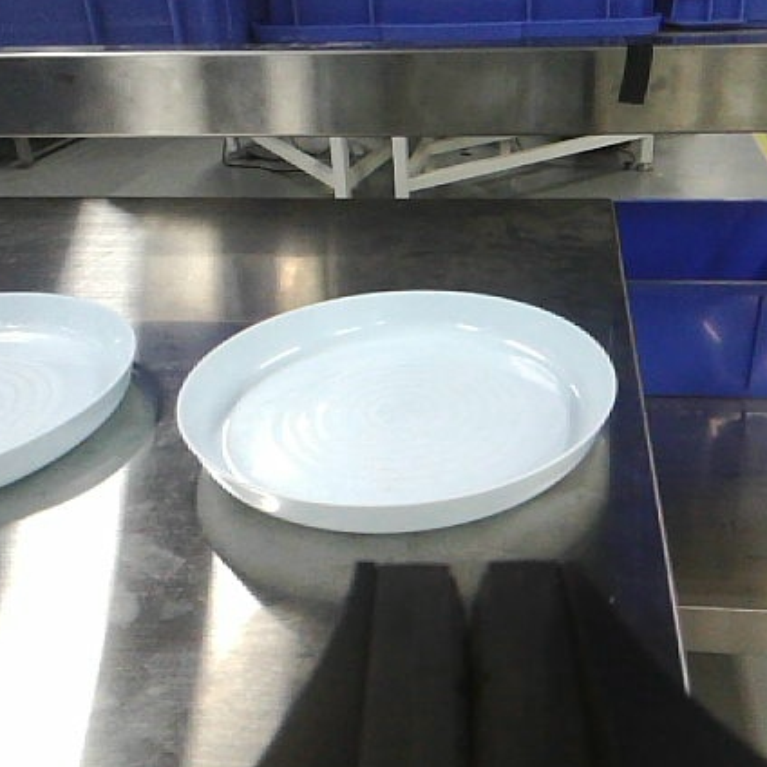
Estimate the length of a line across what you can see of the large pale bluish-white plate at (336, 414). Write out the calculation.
True size: about 17.7 cm
Edge pixels: (180, 424), (613, 399)
Size in pixels = sqrt((613 - 180)^2 + (424 - 399)^2) = 434 px
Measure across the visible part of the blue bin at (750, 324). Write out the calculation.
True size: about 28.0 cm
Edge pixels: (750, 201), (750, 397)
Size in pixels = 397 - 201 = 196 px
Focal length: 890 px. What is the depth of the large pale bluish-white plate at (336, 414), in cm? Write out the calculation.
Depth = focal length * true size / size in pixels = 890 * 17.7 / 434 = 36.3 cm
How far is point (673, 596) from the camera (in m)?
0.295
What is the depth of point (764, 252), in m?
1.269
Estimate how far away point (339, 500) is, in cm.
34.5
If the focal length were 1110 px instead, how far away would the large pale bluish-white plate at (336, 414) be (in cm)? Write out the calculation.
Depth = focal length * true size / size in pixels = 1110 * 17.7 / 434 = 45.3 cm
